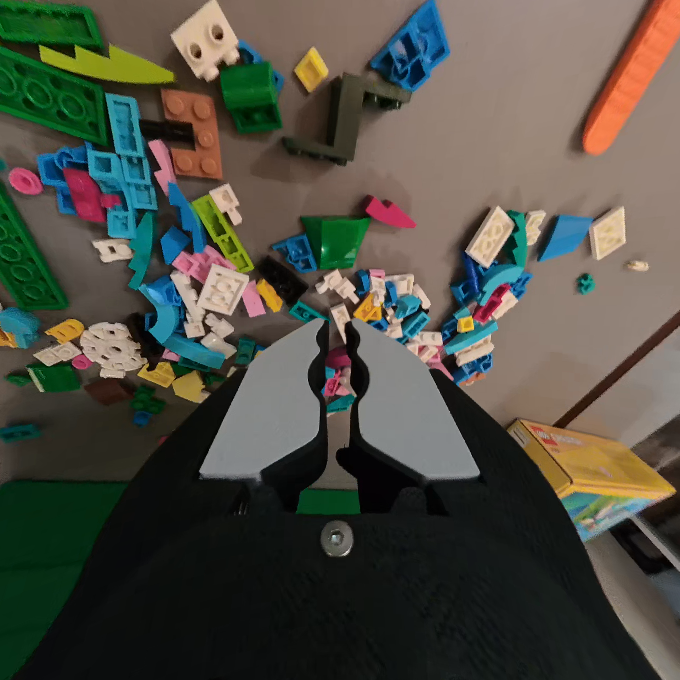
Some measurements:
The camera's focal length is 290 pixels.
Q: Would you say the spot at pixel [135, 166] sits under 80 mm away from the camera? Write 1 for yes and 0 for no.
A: 0
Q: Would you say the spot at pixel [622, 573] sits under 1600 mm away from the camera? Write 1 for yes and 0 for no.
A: 0
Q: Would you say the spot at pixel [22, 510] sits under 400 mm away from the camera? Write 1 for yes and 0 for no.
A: 1
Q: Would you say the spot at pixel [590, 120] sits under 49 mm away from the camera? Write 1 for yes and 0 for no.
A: 0
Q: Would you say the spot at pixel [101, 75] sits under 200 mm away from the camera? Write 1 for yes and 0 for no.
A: 1
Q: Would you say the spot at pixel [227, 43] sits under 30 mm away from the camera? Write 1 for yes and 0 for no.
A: 0
